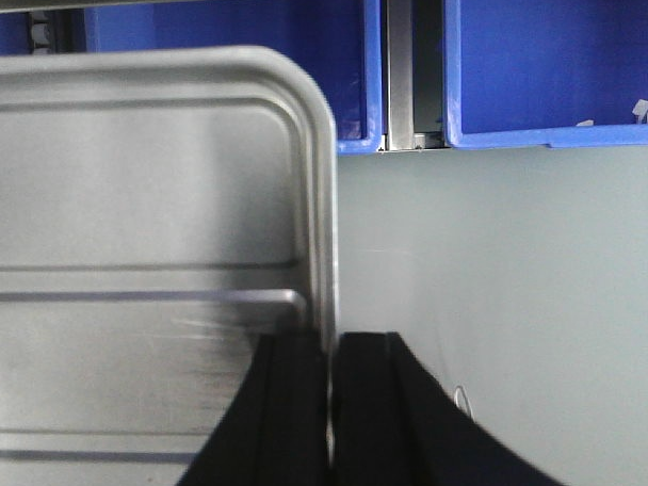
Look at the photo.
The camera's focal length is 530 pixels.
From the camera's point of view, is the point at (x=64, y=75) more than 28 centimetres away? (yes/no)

No.

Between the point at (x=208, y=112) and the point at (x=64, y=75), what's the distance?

3.2 centimetres.

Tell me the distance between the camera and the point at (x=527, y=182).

92.6 centimetres.

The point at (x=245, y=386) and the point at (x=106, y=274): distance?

6.0 centimetres.

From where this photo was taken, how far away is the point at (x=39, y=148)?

13.0 centimetres.

